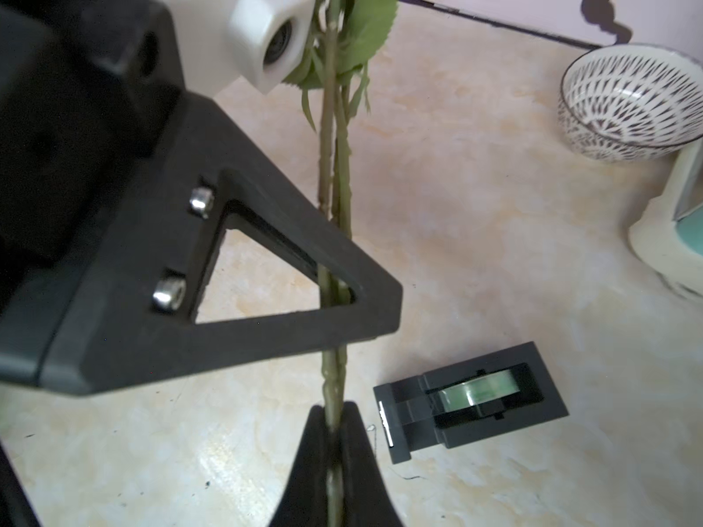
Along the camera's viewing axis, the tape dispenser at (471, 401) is 189mm out.
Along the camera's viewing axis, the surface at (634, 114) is 304mm out.
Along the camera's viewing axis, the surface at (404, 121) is 360mm out.
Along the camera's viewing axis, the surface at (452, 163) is 330mm out.
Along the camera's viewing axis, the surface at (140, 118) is 56mm out.
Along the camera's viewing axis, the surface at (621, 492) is 221mm out.
